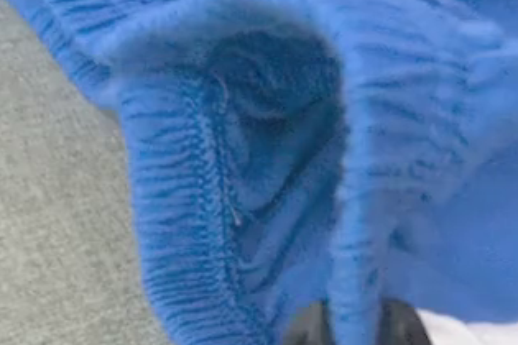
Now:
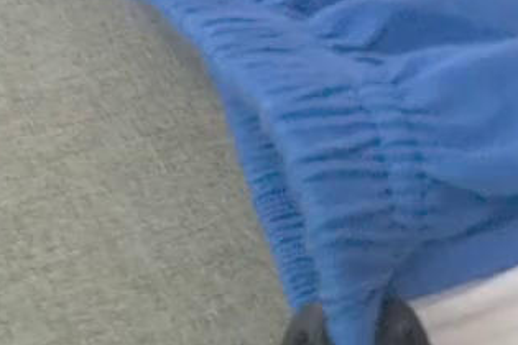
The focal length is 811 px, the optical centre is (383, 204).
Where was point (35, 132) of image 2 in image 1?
out of view
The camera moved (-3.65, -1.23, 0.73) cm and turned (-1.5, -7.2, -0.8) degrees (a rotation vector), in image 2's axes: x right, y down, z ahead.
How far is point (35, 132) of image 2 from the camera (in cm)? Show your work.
Same point in image 1: out of view, so can't triangulate
Depth by eye ≈ 16.7 cm
